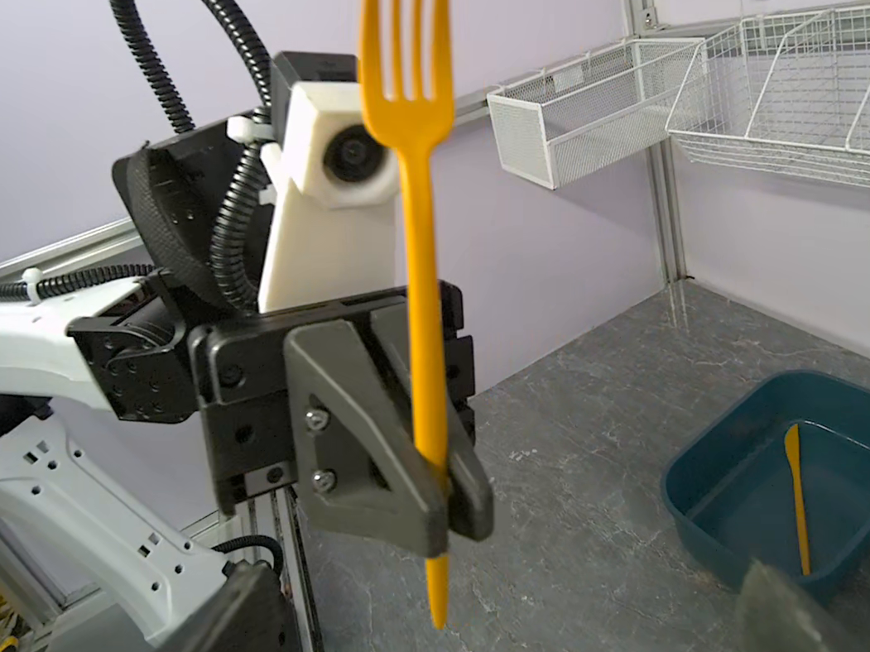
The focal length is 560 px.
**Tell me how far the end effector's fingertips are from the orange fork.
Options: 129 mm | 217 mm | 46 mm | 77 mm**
77 mm

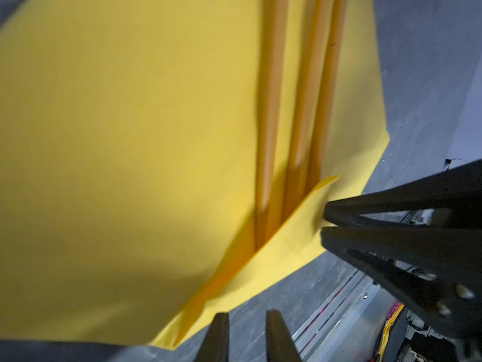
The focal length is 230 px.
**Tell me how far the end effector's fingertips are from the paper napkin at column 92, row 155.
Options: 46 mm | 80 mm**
80 mm

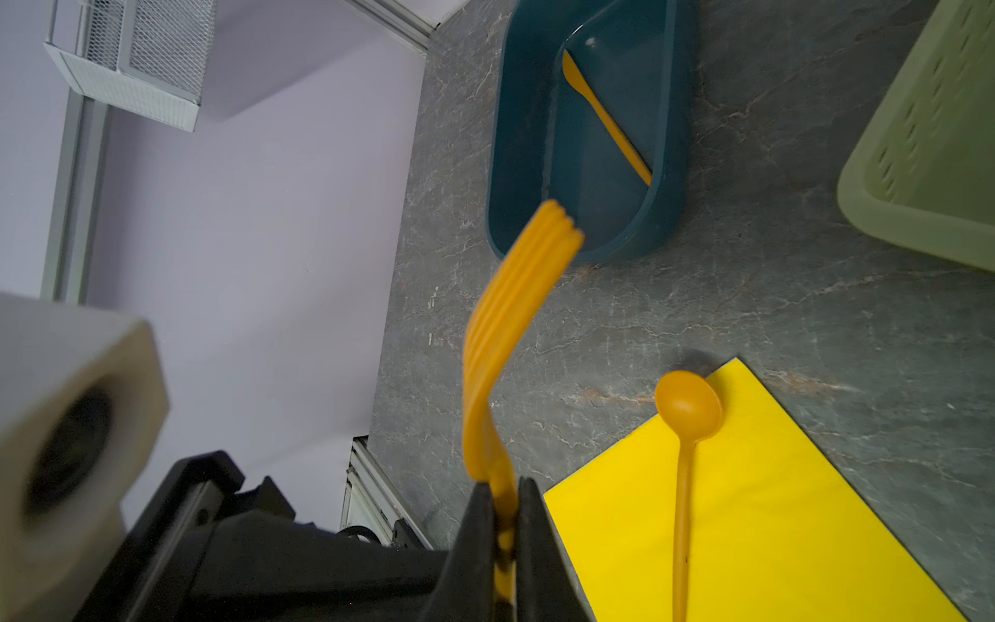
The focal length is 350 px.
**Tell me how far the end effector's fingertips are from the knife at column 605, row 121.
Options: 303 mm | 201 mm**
303 mm

